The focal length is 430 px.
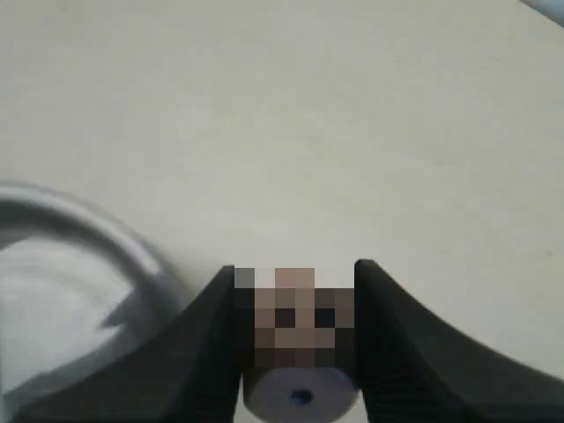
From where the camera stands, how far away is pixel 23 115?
0.746ft

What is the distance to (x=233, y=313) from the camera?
0.346 feet

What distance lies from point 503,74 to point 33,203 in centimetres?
28.9

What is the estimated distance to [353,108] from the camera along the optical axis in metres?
0.268

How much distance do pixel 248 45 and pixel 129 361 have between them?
22.2 cm

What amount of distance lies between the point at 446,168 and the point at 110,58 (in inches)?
8.21

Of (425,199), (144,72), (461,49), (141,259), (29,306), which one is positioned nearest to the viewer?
(141,259)

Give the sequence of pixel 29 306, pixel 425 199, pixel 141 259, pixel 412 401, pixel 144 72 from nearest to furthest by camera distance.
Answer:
pixel 412 401 → pixel 141 259 → pixel 29 306 → pixel 144 72 → pixel 425 199

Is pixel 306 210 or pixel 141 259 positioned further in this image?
pixel 306 210

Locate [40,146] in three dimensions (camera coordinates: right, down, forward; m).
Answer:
(-0.125, -0.025, 0.226)

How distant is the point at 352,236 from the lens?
9.95 inches

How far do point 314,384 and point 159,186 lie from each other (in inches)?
6.51

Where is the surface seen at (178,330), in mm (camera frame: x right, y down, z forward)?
(-19, 26, 83)

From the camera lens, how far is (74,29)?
9.46 inches

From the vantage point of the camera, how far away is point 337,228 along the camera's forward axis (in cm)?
25.2

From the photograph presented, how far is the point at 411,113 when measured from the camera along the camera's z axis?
10.84 inches

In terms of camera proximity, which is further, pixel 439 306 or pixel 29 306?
pixel 439 306

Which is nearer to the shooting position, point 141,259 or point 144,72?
point 141,259

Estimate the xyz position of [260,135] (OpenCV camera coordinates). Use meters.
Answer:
(-0.012, -0.034, 0.252)

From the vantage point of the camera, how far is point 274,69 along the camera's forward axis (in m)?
0.261

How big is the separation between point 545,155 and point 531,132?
17 mm

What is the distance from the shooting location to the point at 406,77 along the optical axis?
0.279m

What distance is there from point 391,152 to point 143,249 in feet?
0.518
